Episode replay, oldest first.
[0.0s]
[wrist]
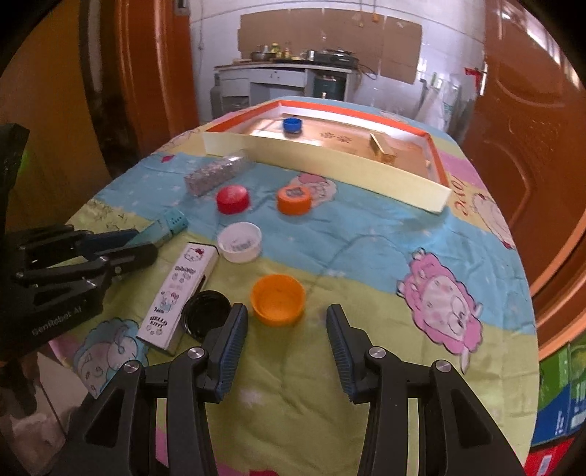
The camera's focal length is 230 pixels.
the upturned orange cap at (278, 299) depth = 0.127 metres
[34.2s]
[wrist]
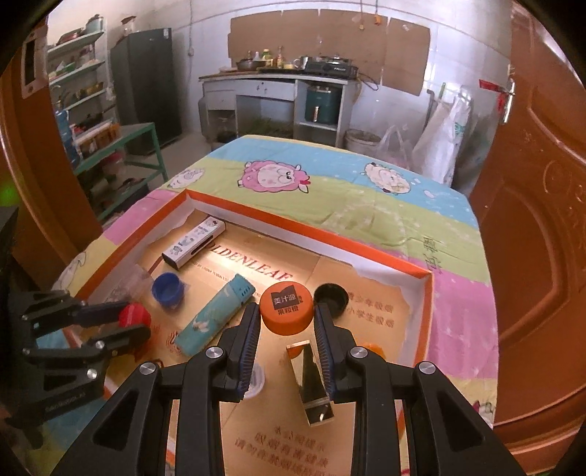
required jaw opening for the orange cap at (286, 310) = 0.029 metres
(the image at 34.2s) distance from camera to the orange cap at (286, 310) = 0.116 metres
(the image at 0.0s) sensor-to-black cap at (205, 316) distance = 0.115 metres
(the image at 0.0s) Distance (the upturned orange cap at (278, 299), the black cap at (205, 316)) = 0.043 metres
